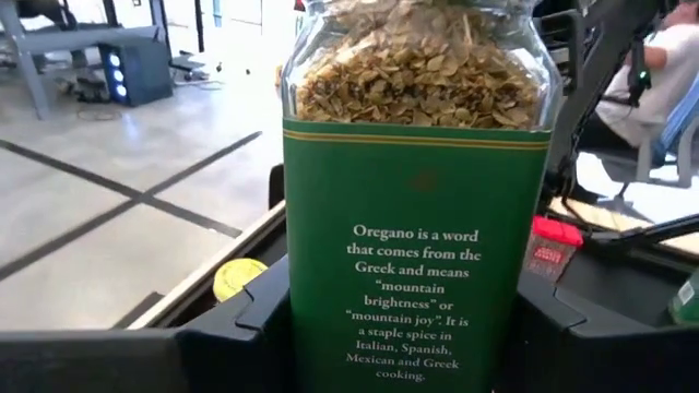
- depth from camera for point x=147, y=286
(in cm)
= 145.2
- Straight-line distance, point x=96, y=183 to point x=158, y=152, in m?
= 0.494
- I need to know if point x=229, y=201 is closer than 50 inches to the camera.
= No
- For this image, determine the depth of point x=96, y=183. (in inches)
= 80.2
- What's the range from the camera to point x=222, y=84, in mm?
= 3895
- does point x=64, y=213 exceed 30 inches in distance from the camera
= Yes
